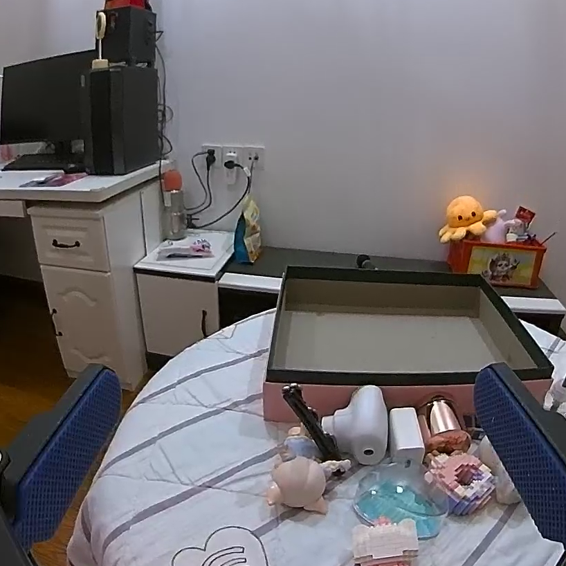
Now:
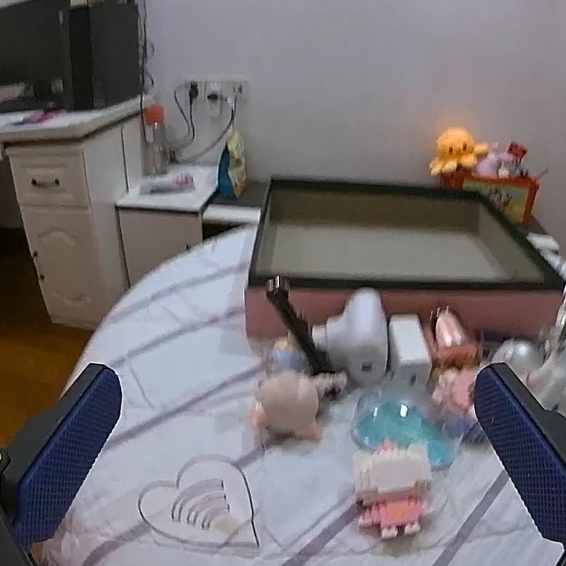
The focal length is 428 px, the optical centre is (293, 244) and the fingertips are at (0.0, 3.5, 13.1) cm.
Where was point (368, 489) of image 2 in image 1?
[364, 556]
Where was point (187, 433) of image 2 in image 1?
[212, 506]
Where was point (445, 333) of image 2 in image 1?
[439, 421]
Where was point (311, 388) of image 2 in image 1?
[320, 471]
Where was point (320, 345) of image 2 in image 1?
[328, 432]
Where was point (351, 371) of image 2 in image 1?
[355, 455]
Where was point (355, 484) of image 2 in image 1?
[354, 551]
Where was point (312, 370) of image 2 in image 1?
[321, 456]
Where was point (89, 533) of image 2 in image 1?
out of view
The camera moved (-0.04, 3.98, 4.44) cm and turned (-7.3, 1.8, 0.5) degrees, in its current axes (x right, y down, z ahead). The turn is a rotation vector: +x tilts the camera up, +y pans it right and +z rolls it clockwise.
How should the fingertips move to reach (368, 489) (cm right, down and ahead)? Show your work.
In image 1: (364, 556)
Lens distortion: too large to triangulate
Depth by eye ≈ 19.5 cm
Right of the camera ≈ 3.9 cm
Down from the camera ≈ 12.9 cm
Offset = (right, down, depth) − fingertips = (3.9, 12.9, 19.5) − (0.0, 3.5, 13.1) = (3.9, 9.4, 6.4) cm
Between the fingers? no
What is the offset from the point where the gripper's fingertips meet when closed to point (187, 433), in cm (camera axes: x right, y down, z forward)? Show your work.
In image 1: (212, 506)
Lens distortion: too large to triangulate
Depth by eye ≈ 24.6 cm
Right of the camera ≈ -6.7 cm
Down from the camera ≈ 12.0 cm
Offset = (right, down, depth) − fingertips = (-6.7, 12.0, 24.6) − (0.0, 3.5, 13.1) = (-6.7, 8.5, 11.5) cm
Between the fingers? no
